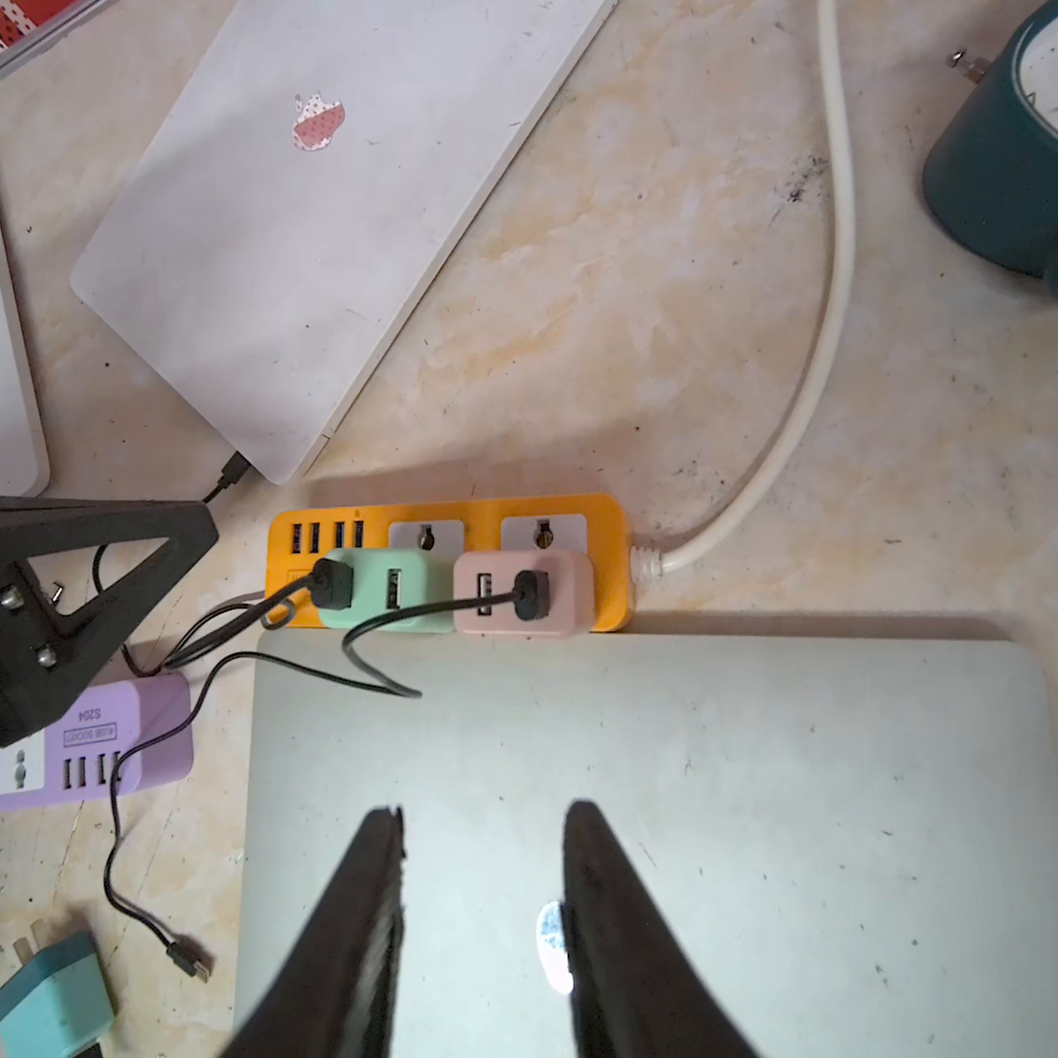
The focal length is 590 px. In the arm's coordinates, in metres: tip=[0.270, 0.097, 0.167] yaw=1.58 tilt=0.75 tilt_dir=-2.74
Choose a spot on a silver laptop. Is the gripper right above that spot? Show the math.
Silver laptop: pixel (768, 780)
Where the gripper would land: (601, 745)
Error right in the picture ≈ 0.057 m
Error up in the picture ≈ -0.009 m
Picture right, in the arm's axes = (cos(yaw), sin(yaw)) = (cos(1.58), sin(1.58)) = (-0.009, 1.000)
Picture up, in the arm's axes = (-sin(yaw), cos(yaw)) = (-1.000, -0.009)
Move = error right × picture right + error up × picture up = 0.057 × (-0.009, 1.000) + (-0.009) × (-1.000, -0.009) = (0.008, 0.057) m
Target = tip + move = (0.270, 0.097) + (0.008, 0.057) = (0.278, 0.154) m
Length of the move = √(0.008² + 0.057²) = 0.058 m
Lined up (within 0.02 m)? 0.058 ≥ 0.02, so no
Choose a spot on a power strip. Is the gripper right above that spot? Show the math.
Power strip: pixel (475, 524)
Where the gripper would land: (601, 745)
Error right in the picture ≈ -0.044 m
Error up in the picture ≈ 0.079 m
Picture right, in the arm's axes = (cos(yaw), sin(yaw)) = (cos(1.58), sin(1.58)) = (-0.009, 1.000)
Picture up, in the arm's axes = (-sin(yaw), cos(yaw)) = (-1.000, -0.009)
Move = error right × picture right + error up × picture up = -0.044 × (-0.009, 1.000) + 0.079 × (-1.000, -0.009) = (-0.079, -0.045) m
Target = tip + move = (0.270, 0.097) + (-0.079, -0.045) = (0.191, 0.052) m
Length of the move = √((-0.079)² + (-0.045)²) = 0.091 m
Lined up (within 0.02 m)? 0.091 ≥ 0.02, so no
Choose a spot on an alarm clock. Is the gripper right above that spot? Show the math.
Alarm clock: pixel (1052, 200)
Where the gripper would land: (601, 745)
Error right in the picture ≈ 0.148 m
Error up in the picture ≈ 0.160 m
Picture right, in the arm's axes = (cos(yaw), sin(yaw)) = (cos(1.58), sin(1.58)) = (-0.009, 1.000)
Picture up, in the arm's axes = (-sin(yaw), cos(yaw)) = (-1.000, -0.009)
Move = error right × picture right + error up × picture up = 0.148 × (-0.009, 1.000) + 0.160 × (-1.000, -0.009) = (-0.161, 0.147) m
Target = tip + move = (0.270, 0.097) + (-0.161, 0.147) = (0.109, 0.244) m
Length of the move = √((-0.161)² + 0.147²) = 0.218 m
Lined up (within 0.02 m)? 0.218 ≥ 0.02, so no
